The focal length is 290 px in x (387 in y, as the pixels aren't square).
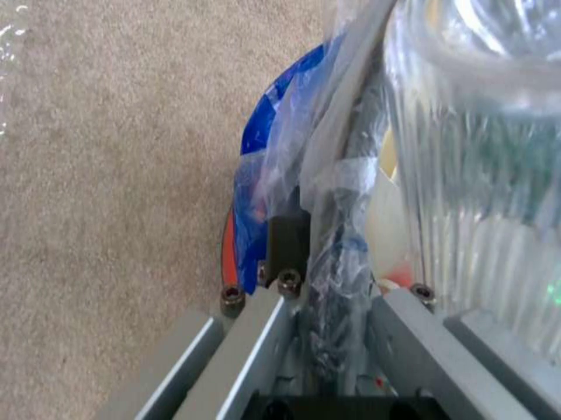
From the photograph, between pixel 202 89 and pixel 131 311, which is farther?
pixel 202 89

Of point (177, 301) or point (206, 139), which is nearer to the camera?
point (177, 301)

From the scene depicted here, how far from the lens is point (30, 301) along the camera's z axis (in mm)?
239

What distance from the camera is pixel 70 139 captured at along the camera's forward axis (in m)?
0.273

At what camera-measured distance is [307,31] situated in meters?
0.443

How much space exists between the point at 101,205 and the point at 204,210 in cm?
10.0

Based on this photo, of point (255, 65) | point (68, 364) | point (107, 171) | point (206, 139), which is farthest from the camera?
point (255, 65)

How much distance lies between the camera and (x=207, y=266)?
31.1cm

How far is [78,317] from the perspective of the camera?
252 mm

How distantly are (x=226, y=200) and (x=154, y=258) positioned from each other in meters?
0.091

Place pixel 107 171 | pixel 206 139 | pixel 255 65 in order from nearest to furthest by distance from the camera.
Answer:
pixel 107 171 → pixel 206 139 → pixel 255 65

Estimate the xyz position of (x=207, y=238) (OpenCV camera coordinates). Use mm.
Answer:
(-80, 24, 316)

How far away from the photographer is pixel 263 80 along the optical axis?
1.266 ft

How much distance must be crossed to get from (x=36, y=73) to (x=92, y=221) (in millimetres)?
119

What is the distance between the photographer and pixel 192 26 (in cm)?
35.4

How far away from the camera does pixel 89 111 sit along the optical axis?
28.5 cm

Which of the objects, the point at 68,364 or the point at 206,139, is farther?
the point at 206,139

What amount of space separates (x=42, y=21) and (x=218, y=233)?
23.4cm

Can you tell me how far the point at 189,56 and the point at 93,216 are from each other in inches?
6.93

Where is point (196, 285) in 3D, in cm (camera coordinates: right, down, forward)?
(-8.8, 6.1, 30.2)

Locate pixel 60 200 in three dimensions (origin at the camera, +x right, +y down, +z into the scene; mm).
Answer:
(-202, -6, 261)

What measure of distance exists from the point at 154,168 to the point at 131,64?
0.302 ft

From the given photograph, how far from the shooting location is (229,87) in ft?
1.188
